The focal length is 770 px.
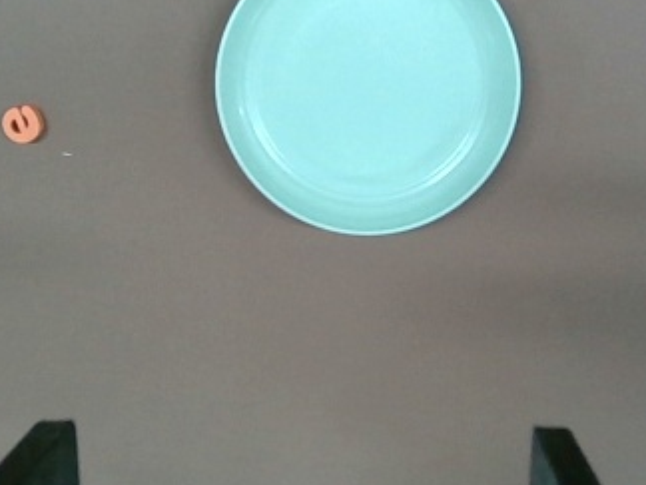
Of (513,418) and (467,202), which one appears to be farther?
(513,418)

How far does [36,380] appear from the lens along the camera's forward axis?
60.1 cm

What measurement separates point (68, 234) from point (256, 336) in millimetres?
153

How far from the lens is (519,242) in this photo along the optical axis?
1.796 feet

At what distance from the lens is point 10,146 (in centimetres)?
54.3

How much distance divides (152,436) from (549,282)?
0.320 m

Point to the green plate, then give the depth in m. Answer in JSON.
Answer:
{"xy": [367, 80], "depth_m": 0.511}

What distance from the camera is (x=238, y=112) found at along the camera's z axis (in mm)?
511

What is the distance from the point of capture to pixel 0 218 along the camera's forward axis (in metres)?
0.561

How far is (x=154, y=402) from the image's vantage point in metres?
0.602

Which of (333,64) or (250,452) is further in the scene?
(250,452)

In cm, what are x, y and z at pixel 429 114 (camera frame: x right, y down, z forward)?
(7.3, -8.7, 51.7)

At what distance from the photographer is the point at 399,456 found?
1.992ft

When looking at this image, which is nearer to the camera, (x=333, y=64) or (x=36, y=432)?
(x=36, y=432)

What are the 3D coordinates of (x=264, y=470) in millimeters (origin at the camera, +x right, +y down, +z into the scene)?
(-44, 173, 616)

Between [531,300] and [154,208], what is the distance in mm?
278

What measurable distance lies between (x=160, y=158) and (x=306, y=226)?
0.112 meters

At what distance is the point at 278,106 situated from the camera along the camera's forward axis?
0.519m
